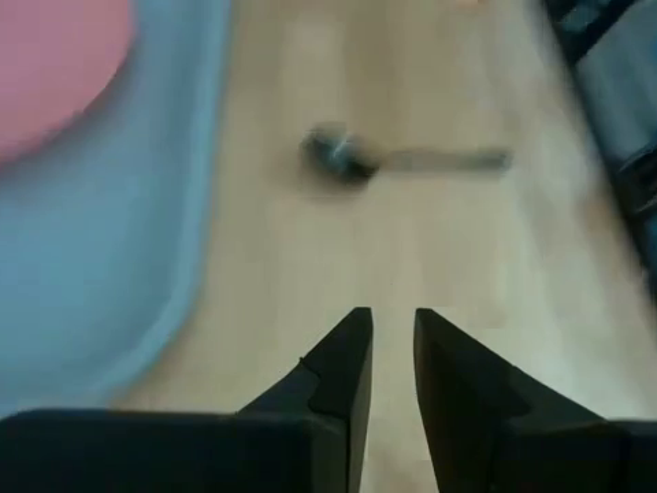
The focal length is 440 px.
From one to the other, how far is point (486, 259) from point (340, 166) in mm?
114

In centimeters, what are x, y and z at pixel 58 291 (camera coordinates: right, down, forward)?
(-12.0, 2.0, 20.1)

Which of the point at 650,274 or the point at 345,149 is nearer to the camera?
the point at 345,149

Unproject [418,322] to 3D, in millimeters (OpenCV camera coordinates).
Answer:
(20, 17, 97)

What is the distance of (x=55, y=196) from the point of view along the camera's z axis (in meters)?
0.221

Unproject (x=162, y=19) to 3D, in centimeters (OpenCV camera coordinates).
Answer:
(-11.0, -15.1, 30.0)

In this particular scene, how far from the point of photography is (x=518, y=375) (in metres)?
0.069

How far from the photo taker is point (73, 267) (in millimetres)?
208

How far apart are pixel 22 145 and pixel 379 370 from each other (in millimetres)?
210

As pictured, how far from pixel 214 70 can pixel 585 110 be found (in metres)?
0.353

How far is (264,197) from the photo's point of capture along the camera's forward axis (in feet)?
0.846

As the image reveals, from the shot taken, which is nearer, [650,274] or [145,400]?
[145,400]

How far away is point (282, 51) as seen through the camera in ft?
1.056

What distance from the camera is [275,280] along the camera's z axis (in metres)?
0.235

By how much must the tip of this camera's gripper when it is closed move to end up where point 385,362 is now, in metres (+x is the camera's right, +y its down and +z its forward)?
(0.015, 0.041, 0.123)

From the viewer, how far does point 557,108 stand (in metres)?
0.402

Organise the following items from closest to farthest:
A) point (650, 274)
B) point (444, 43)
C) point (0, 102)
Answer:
point (0, 102) < point (650, 274) < point (444, 43)

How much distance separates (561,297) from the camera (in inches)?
11.50

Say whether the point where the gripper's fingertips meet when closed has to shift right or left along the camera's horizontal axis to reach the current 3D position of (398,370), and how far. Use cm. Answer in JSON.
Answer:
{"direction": "right", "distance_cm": 2.2}

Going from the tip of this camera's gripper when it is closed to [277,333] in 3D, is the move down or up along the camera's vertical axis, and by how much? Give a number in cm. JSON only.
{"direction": "down", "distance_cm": 2.3}

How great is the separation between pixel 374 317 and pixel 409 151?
5.18 inches

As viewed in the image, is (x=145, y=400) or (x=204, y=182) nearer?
(x=145, y=400)

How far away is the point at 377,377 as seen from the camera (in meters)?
0.226

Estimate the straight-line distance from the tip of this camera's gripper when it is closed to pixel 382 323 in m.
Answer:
0.136

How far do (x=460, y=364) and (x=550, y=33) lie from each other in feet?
1.708

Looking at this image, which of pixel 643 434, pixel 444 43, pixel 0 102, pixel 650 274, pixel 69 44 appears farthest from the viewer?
pixel 444 43

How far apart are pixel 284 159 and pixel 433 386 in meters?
0.215
